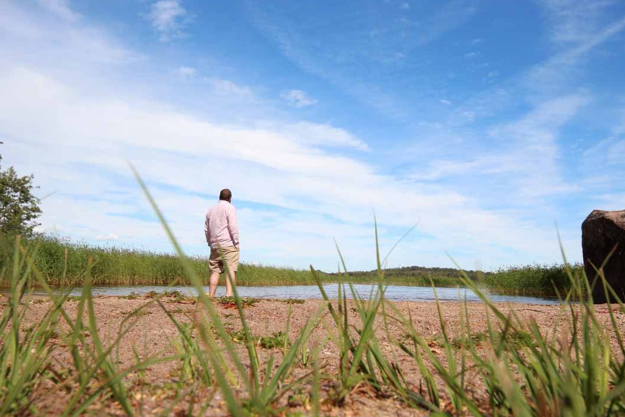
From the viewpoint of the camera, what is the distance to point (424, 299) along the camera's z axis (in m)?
13.0

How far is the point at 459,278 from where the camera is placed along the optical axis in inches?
65.9

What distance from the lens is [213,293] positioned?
7584 millimetres

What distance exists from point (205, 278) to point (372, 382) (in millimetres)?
19659

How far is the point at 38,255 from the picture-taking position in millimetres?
14650

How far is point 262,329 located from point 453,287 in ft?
69.2

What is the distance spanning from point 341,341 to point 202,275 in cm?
1940

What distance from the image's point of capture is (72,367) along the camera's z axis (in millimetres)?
2157

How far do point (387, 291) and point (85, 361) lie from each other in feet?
56.0

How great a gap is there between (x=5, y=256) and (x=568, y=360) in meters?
2.09

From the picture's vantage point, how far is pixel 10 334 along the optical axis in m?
1.70

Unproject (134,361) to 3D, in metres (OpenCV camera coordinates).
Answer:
(-1.00, 0.86, 2.47)

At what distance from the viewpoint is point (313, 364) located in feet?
6.94

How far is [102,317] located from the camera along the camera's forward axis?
4.73m

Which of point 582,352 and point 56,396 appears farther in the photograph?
point 582,352

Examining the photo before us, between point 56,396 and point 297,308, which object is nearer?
point 56,396

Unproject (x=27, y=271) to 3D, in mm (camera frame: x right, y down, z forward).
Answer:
(-1159, 258, 1809)

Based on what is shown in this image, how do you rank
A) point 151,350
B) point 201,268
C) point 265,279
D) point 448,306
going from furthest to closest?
point 265,279 → point 201,268 → point 448,306 → point 151,350

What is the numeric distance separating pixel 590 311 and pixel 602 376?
0.24 metres

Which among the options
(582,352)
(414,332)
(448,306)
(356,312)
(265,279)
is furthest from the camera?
(265,279)

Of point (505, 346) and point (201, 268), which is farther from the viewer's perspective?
point (201, 268)

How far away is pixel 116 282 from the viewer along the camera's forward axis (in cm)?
1692

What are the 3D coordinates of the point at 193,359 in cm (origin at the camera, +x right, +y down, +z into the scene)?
(-57, 72, 210)
